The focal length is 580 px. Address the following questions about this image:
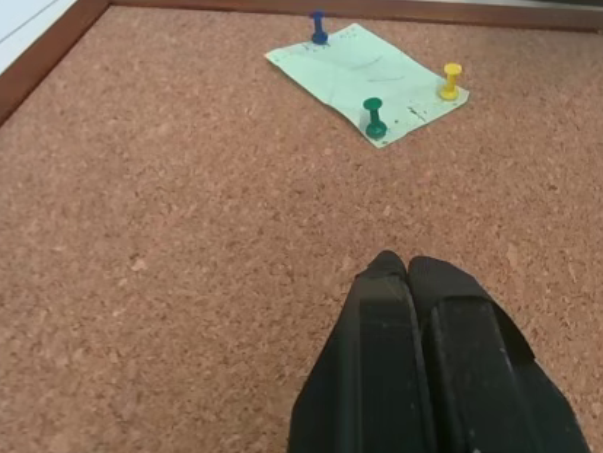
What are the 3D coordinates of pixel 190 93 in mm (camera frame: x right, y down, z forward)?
(-43, -53, 233)

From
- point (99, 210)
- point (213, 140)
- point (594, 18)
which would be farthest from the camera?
point (594, 18)

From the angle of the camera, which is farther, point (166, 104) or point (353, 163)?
point (166, 104)

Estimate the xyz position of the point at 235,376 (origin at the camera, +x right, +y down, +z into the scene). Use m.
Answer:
(-0.016, 0.037, 0.145)

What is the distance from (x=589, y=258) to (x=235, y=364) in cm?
10.5

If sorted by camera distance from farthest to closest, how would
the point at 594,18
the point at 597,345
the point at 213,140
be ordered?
the point at 594,18
the point at 213,140
the point at 597,345

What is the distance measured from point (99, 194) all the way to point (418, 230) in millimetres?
105

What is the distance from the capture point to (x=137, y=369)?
0.149 meters

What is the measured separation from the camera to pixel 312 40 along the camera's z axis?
252 mm

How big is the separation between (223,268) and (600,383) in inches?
4.15

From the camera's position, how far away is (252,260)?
0.561ft

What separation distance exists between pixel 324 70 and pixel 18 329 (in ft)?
0.476

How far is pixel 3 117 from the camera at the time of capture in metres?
0.231

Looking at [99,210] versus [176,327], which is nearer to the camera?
[176,327]

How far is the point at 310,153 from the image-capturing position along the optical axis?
0.665ft

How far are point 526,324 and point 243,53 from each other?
0.554 feet

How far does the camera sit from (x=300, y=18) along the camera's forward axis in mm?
273

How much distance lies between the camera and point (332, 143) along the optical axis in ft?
0.676

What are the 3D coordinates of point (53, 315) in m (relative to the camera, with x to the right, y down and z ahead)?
(-0.067, 0.024, 0.163)

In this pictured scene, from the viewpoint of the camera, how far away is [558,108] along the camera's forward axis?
212 millimetres

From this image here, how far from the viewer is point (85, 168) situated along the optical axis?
205mm

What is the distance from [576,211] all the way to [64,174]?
0.558ft

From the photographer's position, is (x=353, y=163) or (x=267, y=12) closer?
(x=353, y=163)
